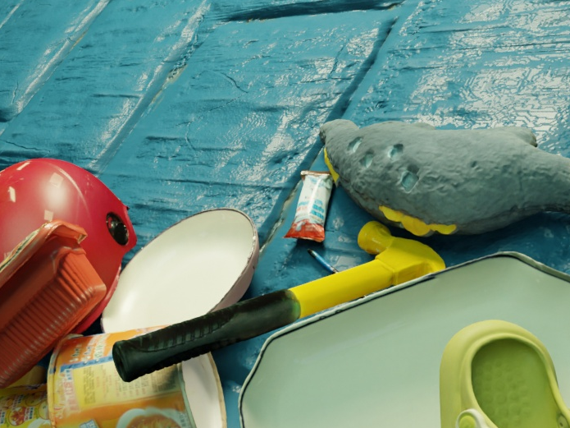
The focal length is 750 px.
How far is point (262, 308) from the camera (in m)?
0.595
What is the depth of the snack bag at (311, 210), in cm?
77.8
